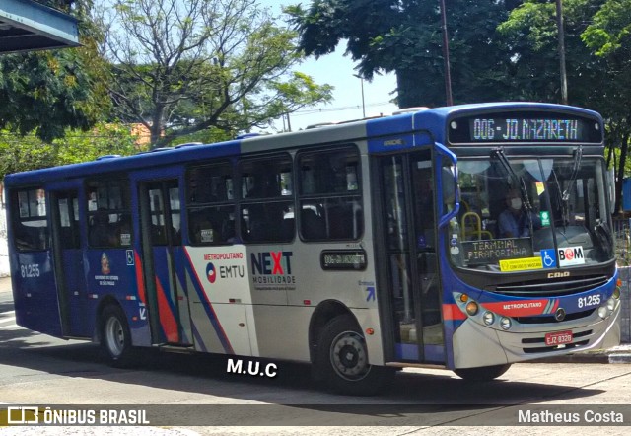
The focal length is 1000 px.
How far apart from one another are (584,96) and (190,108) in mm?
18442

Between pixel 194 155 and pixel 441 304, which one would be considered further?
pixel 194 155

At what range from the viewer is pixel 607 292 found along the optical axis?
426 inches

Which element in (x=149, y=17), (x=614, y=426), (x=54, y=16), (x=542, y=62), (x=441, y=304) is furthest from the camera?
(x=149, y=17)

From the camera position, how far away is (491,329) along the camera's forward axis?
997cm

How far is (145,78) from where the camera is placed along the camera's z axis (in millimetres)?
43406

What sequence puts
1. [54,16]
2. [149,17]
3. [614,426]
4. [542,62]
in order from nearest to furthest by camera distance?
1. [614,426]
2. [54,16]
3. [542,62]
4. [149,17]

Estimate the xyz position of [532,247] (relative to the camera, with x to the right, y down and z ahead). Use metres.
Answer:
(2.23, 0.30, 10.26)

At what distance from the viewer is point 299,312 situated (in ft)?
39.1

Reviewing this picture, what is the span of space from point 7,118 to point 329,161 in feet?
37.5

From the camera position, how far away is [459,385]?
12.1 metres

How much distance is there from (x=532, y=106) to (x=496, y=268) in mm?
1988

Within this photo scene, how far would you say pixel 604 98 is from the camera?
36.2 metres

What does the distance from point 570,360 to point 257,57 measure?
32442 millimetres

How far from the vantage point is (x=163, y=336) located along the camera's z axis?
47.6ft

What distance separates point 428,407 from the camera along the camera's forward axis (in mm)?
10219

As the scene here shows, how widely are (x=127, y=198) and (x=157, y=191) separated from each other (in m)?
0.77

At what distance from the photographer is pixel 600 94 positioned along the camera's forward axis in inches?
1432

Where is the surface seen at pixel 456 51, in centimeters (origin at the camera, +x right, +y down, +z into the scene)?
(498, -585, 3525)

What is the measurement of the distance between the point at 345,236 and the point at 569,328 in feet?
8.56

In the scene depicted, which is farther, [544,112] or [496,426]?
[544,112]

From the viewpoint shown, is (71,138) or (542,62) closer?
(542,62)

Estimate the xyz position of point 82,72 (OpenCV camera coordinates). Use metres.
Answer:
(-4.97, -3.10, 21.36)
